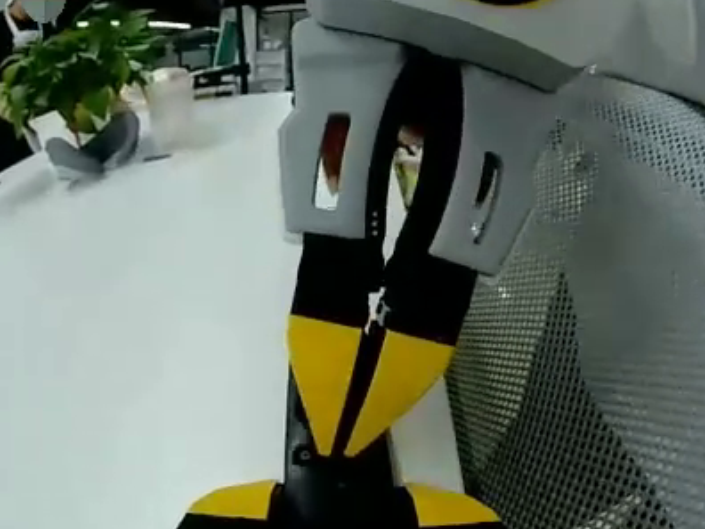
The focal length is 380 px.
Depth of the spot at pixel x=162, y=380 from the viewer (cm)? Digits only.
16.2
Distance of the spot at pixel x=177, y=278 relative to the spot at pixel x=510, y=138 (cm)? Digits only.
22.3
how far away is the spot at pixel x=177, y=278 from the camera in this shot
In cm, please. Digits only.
23.9
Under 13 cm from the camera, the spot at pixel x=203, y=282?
No
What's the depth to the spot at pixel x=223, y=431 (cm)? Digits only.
14.0
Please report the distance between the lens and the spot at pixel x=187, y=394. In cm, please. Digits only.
15.6
